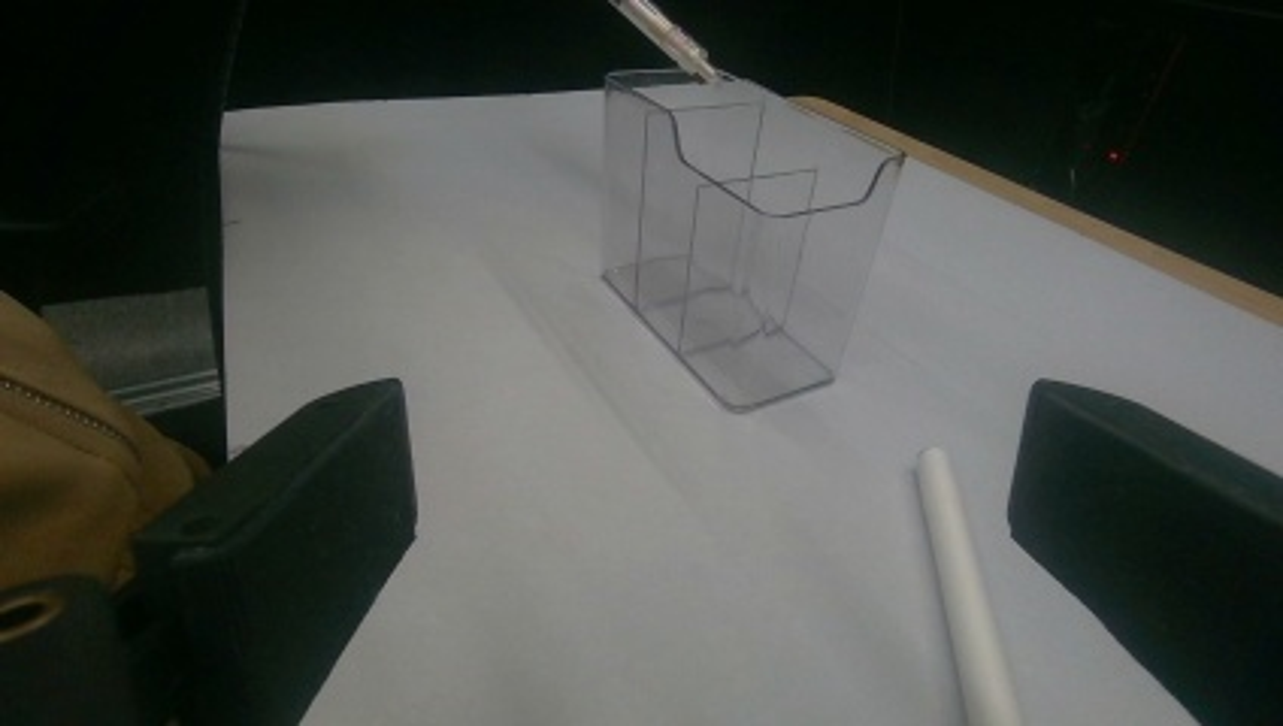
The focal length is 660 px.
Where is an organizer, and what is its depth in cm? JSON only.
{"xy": [736, 310], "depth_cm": 24.2}
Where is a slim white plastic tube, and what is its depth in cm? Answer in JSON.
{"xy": [981, 667], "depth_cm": 17.7}
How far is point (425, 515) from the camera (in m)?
0.21
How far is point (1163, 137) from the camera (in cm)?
184.3
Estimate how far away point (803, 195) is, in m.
0.27
